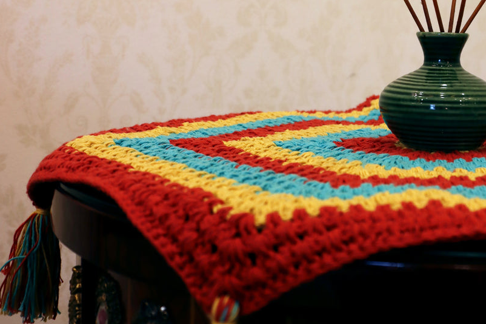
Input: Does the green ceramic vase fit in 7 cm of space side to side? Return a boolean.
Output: False
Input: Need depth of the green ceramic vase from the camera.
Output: 69.6 cm.
